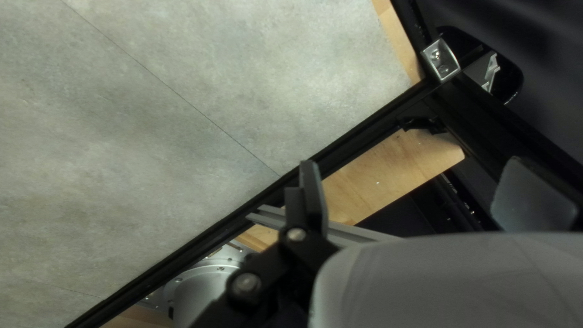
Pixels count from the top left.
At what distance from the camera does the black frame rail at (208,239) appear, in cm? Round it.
37 centimetres
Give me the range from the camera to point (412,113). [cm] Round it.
29 centimetres
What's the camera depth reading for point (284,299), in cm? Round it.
11 centimetres
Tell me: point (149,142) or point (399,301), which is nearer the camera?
point (399,301)
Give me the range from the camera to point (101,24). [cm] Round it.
22 centimetres
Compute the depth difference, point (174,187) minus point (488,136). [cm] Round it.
9 centimetres
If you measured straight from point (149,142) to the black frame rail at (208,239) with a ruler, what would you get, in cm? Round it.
14 centimetres
